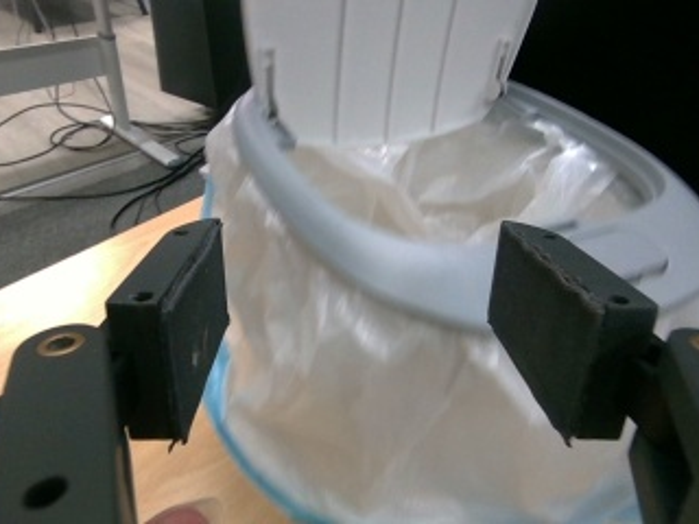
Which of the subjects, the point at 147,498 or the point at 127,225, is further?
the point at 127,225

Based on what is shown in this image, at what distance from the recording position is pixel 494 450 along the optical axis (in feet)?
0.543

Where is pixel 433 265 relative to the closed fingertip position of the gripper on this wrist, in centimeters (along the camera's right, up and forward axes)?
(2.1, 0.1, 3.6)

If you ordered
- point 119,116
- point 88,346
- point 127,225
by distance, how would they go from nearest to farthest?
point 88,346
point 127,225
point 119,116

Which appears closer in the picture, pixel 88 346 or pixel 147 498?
pixel 88 346

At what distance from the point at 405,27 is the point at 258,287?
15.1 cm

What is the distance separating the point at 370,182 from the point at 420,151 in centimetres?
4.2

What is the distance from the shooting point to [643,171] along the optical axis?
0.739ft

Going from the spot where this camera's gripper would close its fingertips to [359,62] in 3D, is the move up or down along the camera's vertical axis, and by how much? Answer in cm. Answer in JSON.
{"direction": "up", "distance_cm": 10.2}

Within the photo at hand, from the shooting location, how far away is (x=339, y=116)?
0.818 ft

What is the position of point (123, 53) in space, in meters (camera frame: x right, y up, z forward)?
(-1.251, 1.154, 2.557)

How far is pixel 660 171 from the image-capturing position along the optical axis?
219mm

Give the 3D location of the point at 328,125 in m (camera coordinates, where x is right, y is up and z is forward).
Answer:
(-0.011, 0.072, 0.249)

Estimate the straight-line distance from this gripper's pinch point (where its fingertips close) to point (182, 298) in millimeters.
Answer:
47

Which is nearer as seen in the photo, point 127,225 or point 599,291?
point 599,291

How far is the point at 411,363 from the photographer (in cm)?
15.0

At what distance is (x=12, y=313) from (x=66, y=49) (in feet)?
5.240

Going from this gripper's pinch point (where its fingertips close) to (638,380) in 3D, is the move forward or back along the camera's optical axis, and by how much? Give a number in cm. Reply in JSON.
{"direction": "back", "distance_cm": 3.6}

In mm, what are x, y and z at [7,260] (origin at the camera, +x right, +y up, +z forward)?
(-972, 3, 1299)

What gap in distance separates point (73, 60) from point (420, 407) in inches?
77.41

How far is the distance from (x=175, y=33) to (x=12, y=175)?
793 mm

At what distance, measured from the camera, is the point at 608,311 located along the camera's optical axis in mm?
74

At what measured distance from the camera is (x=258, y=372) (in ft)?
0.646

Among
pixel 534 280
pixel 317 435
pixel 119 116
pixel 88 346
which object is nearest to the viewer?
pixel 88 346

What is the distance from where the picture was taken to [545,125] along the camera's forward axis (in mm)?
268

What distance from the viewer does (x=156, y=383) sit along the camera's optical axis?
7.6cm

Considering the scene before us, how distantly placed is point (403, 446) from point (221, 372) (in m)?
0.099
